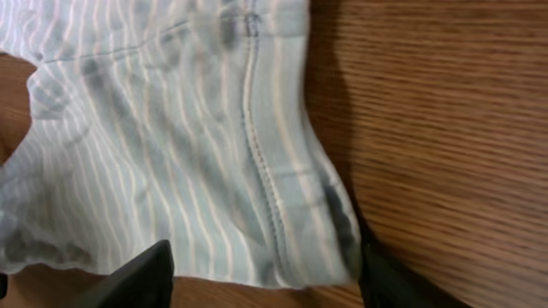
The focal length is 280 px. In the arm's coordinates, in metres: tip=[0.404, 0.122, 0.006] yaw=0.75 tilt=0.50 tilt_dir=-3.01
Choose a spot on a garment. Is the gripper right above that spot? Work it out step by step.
Garment: at (169, 153)
Going straight down, the gripper lands at: (280, 243)
Gap right in the image: about -0.056 m
Gap up in the image: about 0.030 m
Image right, in the arm's axes = (cos(yaw), sin(yaw)) = (cos(0.75), sin(0.75)) = (0.732, 0.682)
Image up, in the arm's axes = (-sin(yaw), cos(yaw)) = (-0.682, 0.732)
Move = gap right * image right + gap up * image up = -0.056 * (0.732, 0.682) + 0.030 * (-0.682, 0.732) = (-0.061, -0.016) m
New position = tip + move = (0.404, 0.122) + (-0.061, -0.016) = (0.343, 0.106) m
Length of the move = sqrt((-0.061)^2 + (-0.016)^2) = 0.063 m
Lined up (within 0.02 m)? 0.063 >= 0.02, so no
